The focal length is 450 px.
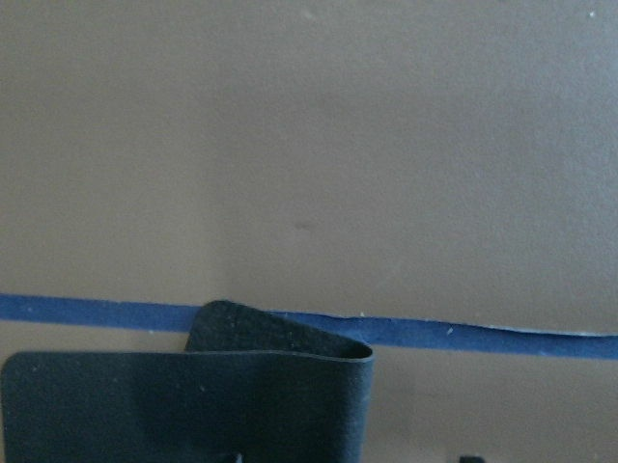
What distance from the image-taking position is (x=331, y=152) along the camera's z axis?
0.158 metres

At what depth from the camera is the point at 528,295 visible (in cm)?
15.6

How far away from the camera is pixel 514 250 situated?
0.155 metres

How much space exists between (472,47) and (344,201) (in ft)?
0.225

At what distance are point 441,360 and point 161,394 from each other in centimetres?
9.7

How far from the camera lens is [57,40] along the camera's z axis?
161mm

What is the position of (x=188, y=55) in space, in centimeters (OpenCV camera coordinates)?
(-4.3, -6.2, 15.9)

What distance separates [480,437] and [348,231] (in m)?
0.087

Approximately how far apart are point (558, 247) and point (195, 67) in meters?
0.142

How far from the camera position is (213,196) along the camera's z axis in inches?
6.32

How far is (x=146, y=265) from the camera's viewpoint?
163 millimetres

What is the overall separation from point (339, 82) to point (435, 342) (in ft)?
0.321

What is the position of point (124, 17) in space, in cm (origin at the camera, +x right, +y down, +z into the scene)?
(-6.7, -7.6, 16.0)

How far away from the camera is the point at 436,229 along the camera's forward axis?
15.7cm

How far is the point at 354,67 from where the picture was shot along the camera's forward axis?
0.512 feet

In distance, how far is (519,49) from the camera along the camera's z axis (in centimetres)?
15.3

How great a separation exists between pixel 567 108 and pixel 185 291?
0.148 m

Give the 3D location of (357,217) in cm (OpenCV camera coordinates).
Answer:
(1.7, -0.4, 15.8)
